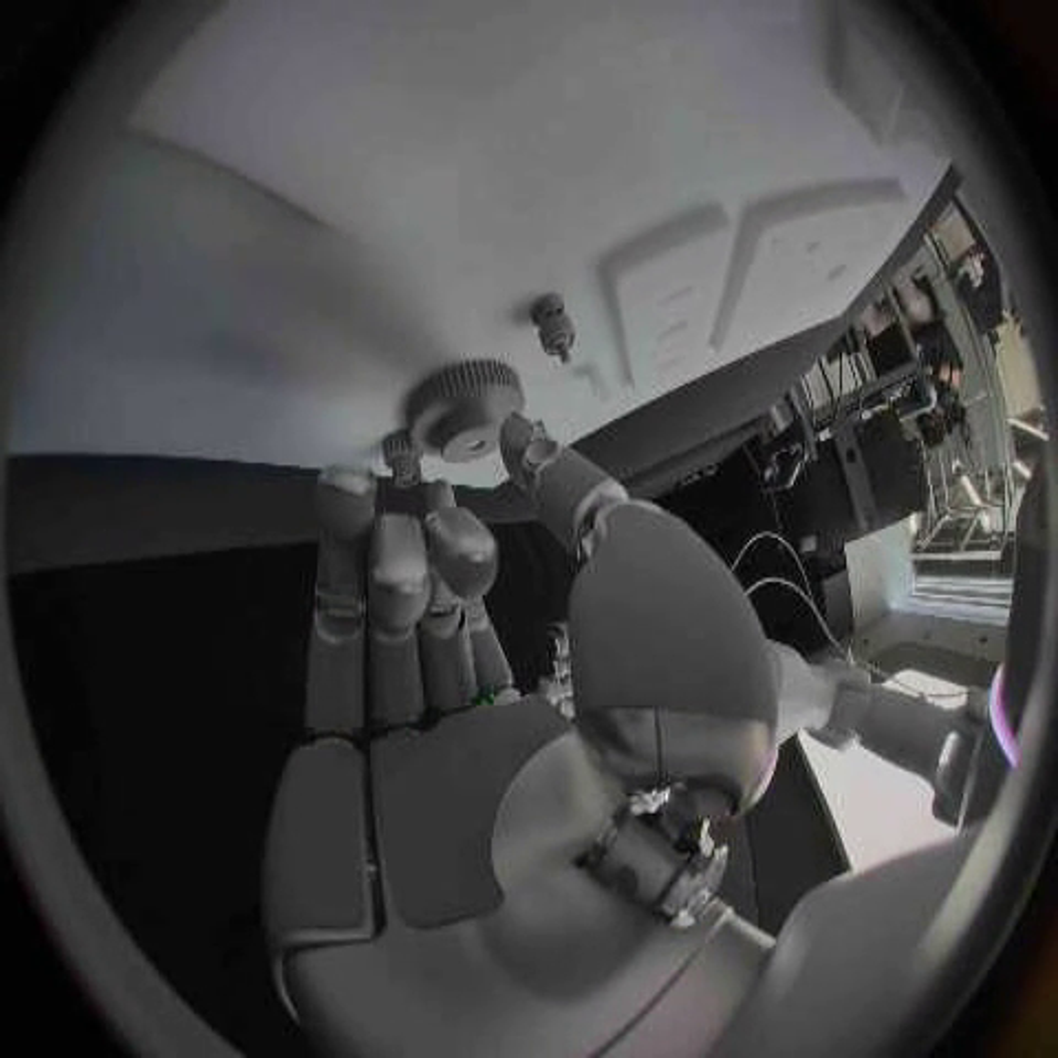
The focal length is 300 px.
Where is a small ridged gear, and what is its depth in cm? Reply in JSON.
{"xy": [461, 408], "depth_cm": 12.9}
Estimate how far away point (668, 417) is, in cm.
32.5
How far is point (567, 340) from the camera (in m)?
0.102
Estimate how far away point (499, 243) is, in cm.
7.3
